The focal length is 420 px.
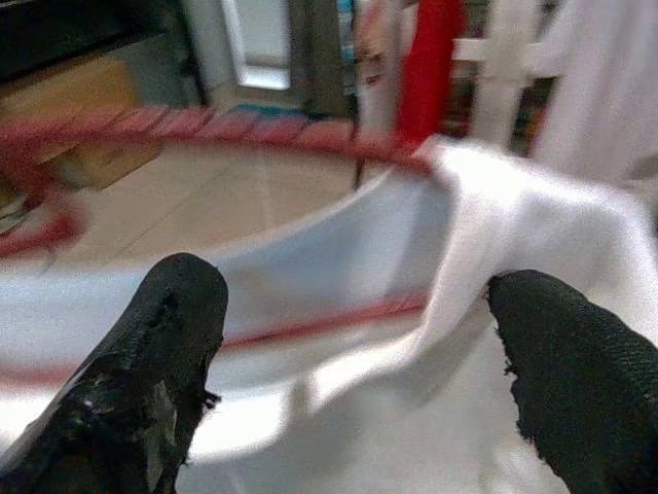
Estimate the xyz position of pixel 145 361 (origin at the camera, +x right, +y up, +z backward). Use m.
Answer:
(-0.028, -0.018, -0.062)

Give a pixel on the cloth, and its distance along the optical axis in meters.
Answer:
[483,226], 0.094 meters

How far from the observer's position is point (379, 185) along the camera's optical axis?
0.359 ft

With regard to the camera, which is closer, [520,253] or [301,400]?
[520,253]

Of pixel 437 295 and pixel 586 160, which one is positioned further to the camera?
pixel 586 160

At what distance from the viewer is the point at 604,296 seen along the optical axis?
0.109 metres

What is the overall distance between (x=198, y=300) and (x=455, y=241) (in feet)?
0.190

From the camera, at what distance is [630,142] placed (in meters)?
0.762

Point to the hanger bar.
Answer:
(236, 133)

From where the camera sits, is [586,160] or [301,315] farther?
[586,160]

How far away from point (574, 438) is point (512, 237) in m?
0.043

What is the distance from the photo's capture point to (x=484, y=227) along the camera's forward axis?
3.71 inches

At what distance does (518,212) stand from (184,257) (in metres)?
0.075

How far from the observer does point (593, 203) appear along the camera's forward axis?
101 millimetres

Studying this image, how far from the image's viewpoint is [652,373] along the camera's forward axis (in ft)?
0.197

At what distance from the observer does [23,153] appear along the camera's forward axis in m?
0.127

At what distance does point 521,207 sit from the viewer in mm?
93

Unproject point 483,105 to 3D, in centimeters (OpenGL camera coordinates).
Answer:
(47.8, 42.3, -128.2)

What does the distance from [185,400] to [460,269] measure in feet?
0.209
